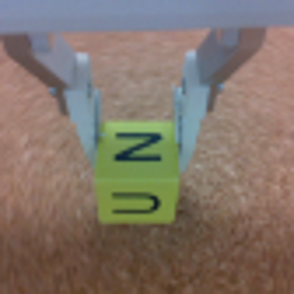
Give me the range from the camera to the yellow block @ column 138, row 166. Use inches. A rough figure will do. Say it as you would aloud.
seven inches
